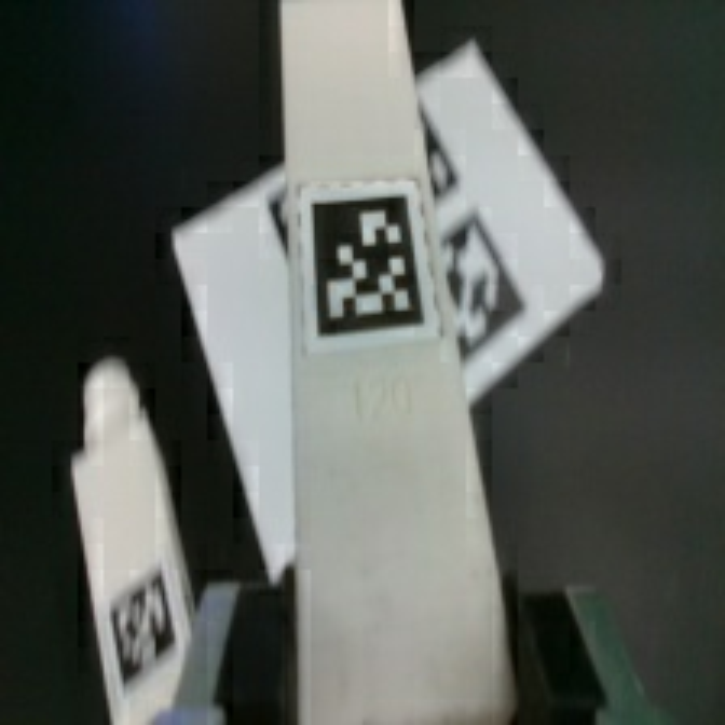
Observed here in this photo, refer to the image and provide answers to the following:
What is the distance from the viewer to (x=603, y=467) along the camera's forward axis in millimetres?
253

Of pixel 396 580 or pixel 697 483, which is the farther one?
pixel 697 483

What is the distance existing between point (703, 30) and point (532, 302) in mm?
205

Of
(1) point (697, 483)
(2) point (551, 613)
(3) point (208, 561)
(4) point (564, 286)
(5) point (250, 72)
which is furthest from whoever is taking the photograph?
(5) point (250, 72)

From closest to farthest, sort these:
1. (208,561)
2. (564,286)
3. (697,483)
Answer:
(208,561)
(697,483)
(564,286)

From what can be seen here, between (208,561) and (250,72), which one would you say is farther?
(250,72)

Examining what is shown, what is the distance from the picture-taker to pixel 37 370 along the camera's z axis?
0.254 m

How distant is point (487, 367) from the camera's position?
0.267 metres

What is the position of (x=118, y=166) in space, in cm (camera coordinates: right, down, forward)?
(-14.5, -6.2, 29.8)

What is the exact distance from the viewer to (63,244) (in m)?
0.279

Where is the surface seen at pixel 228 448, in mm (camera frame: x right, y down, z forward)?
(-67, 25, 246)

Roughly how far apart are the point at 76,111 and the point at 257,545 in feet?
0.651

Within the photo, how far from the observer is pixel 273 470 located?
24.3 centimetres

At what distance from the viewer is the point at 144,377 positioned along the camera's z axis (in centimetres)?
25.6

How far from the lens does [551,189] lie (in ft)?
1.012

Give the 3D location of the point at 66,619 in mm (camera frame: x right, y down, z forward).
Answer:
(-128, 63, 219)

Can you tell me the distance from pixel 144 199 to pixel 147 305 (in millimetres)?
43

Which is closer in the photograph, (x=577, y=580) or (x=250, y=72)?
(x=577, y=580)

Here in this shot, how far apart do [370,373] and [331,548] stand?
0.070 feet

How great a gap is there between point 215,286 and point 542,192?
0.192 metres

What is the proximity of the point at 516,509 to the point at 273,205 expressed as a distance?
0.162 metres

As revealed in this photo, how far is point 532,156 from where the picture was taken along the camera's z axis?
0.316m

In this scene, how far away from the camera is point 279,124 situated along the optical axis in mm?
315
